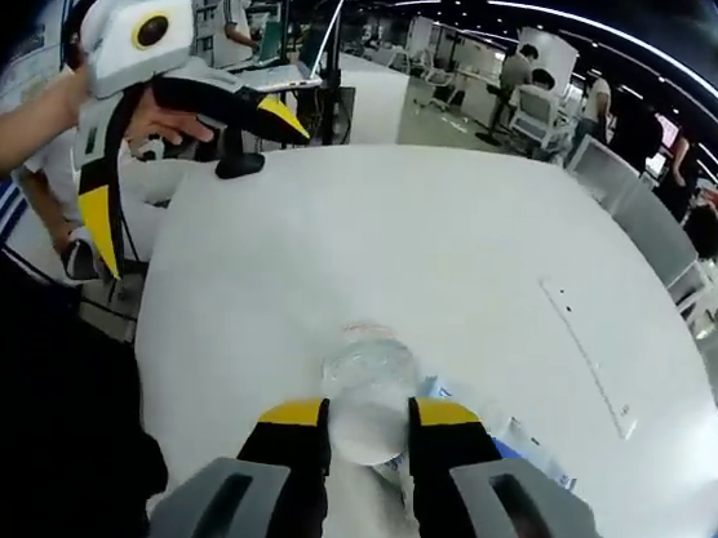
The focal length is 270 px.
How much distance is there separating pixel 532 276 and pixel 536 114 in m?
2.704

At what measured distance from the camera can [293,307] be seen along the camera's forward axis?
30.1 cm

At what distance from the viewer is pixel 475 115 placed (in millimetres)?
3395

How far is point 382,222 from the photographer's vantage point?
0.418 m

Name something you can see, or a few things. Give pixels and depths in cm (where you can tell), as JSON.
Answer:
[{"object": "table", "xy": [444, 248], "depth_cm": 39.5}, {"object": "bottle", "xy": [369, 395]}]

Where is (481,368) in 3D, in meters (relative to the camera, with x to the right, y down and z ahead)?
(0.137, 0.111, 0.271)

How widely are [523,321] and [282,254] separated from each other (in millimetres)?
340

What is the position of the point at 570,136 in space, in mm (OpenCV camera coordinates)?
(2279, -1475, 2026)

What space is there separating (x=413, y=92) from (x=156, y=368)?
193.37 inches

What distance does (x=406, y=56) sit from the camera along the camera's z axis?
361.1 centimetres

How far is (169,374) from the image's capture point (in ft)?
0.734

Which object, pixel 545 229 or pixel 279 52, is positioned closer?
pixel 545 229

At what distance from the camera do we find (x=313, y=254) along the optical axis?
0.357 m

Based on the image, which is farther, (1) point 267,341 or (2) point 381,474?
(1) point 267,341

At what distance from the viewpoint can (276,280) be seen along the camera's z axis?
0.324 meters

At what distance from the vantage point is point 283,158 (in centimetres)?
53.4

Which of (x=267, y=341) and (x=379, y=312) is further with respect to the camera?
(x=379, y=312)

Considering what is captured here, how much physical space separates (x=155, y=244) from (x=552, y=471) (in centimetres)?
62.3
